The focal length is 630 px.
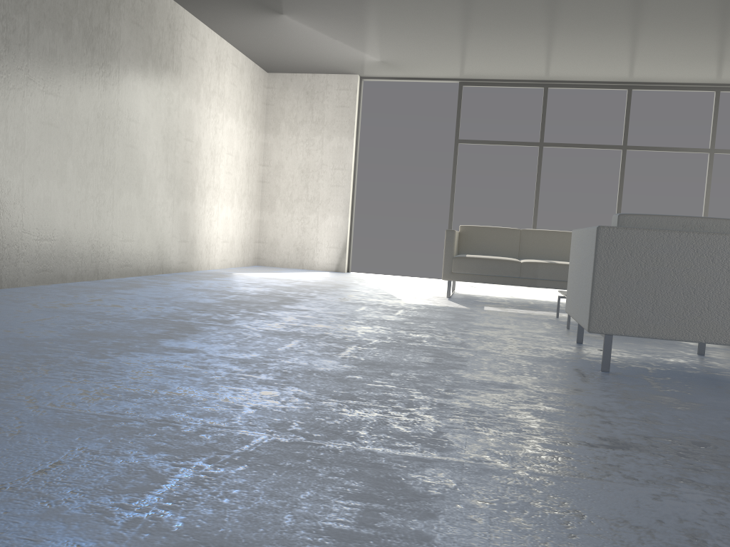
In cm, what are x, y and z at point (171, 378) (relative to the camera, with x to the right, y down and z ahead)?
(-61, 33, 199)

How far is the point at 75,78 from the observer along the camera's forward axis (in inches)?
177

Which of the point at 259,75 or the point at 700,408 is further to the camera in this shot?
the point at 259,75

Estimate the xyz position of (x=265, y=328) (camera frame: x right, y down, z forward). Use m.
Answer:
(-0.49, 0.27, 3.11)

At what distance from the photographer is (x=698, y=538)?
3.63 feet

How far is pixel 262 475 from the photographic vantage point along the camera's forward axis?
49.4 inches

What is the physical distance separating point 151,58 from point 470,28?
9.55 feet

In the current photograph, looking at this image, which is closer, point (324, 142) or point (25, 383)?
point (25, 383)

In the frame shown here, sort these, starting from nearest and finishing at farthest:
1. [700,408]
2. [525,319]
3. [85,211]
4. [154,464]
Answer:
[154,464]
[700,408]
[525,319]
[85,211]

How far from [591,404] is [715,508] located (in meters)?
0.77

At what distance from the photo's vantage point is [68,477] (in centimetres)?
118

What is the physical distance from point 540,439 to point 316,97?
7039 mm

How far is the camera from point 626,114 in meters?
7.50

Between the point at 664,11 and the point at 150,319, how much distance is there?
4733mm

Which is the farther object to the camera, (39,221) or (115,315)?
(39,221)

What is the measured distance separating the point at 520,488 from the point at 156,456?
0.75 meters

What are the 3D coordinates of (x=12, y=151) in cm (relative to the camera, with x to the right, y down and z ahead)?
(-221, -77, 397)

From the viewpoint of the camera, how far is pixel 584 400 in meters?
2.07

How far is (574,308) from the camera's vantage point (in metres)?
3.01

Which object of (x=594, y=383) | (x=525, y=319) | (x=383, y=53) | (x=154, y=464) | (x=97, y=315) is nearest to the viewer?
(x=154, y=464)

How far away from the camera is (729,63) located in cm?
648

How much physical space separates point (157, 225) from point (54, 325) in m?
3.09

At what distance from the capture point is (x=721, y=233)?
8.09 feet
